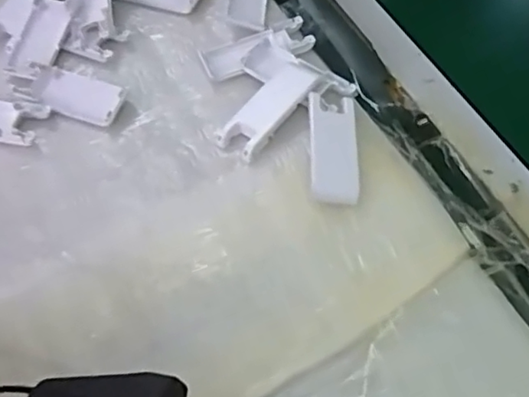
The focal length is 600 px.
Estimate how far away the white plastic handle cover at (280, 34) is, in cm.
55.8
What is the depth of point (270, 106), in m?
0.50
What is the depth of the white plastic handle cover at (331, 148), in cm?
48.4
